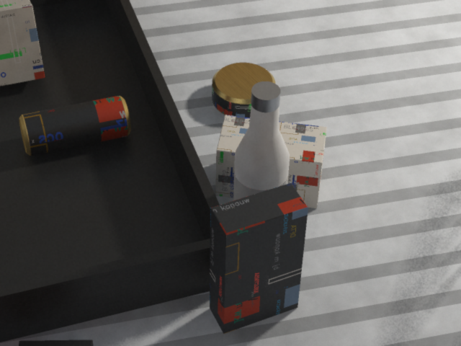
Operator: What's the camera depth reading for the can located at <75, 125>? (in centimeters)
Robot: 130.4cm, roughly.
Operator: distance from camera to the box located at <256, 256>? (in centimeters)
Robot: It's 107.0cm away.
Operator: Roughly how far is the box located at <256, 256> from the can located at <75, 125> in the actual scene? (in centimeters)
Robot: Straight line: 35.2cm.
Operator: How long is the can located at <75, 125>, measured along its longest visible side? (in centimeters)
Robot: It's 13.5cm long.
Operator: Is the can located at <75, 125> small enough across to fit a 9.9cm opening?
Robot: yes
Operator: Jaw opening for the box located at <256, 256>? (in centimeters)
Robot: Looks like 9.8cm.
